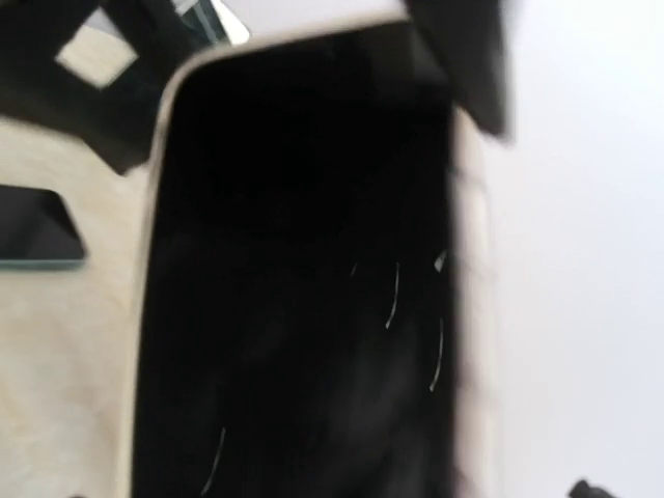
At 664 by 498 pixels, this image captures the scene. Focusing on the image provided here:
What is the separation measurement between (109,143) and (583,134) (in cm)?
60.6

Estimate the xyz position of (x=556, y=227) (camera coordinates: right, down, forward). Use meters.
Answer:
(0.278, -0.026, 0.609)

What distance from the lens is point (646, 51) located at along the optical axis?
558 millimetres

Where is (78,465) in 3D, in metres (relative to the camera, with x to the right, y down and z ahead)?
(-0.142, 0.124, 0.273)

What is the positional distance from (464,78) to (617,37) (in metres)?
0.633

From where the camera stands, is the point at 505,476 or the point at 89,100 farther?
the point at 505,476

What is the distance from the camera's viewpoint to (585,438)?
603 mm

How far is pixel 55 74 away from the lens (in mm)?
105

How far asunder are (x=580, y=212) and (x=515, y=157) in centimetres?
10.4

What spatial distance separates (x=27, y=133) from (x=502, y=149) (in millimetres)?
521

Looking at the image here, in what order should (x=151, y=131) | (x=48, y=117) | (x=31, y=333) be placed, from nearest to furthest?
(x=48, y=117) < (x=151, y=131) < (x=31, y=333)

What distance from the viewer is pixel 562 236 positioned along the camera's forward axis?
60.7cm

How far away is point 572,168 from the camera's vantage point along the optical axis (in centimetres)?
60.0

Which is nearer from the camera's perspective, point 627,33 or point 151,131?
point 151,131

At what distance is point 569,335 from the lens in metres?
0.608

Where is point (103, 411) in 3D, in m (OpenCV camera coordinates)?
(-0.141, 0.103, 0.312)

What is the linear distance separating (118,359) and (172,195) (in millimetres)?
272

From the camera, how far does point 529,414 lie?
2.061 feet

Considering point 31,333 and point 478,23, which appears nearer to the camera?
point 478,23

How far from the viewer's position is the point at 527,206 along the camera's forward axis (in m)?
0.621

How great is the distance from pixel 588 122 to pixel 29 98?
0.630m

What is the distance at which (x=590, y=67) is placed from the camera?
584 millimetres

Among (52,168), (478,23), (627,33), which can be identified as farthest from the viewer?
(627,33)
